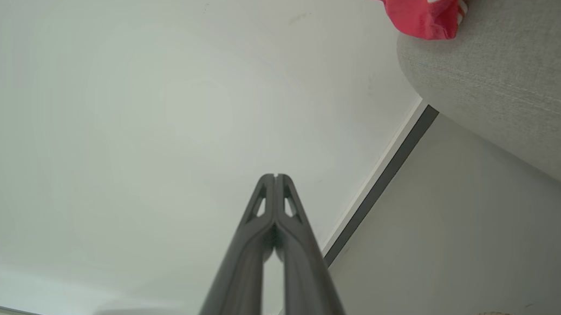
Input: distance from the spot at column 112, row 47 to the spot at column 209, row 249 (centimeters)? Leave out the unit.
Output: 61.6
Input: What's the depth of the spot at column 292, row 69 in this frame (centimeters)? Leave out the unit.
Output: 60.2
Input: Using depth, how far is the spot at column 135, row 71 from the spot at column 99, row 111 (centimeters)? Leave out the unit.
Output: 13.7
Input: Tell me the distance between the spot at column 292, row 69 and the spot at column 385, row 93. Give it in centimeters. Leave out the unit.
Output: 23.8
Input: In this picture, how far from the camera is the spot at column 385, row 93 (centimeters)? Leave out the unit.
Output: 64.9
Input: How far away does the spot at column 176, row 219 sit from the point where this was shot (centimeters)? Leave out the unit.
Output: 77.1
Input: Estimate the camera's range to the spot at column 99, row 111. Give it in centimeters. Leave out the unit.
Output: 60.8
Input: Give me the depth of the spot at column 112, row 47. Give it in centimeters. Leave out the unit.
Output: 54.9
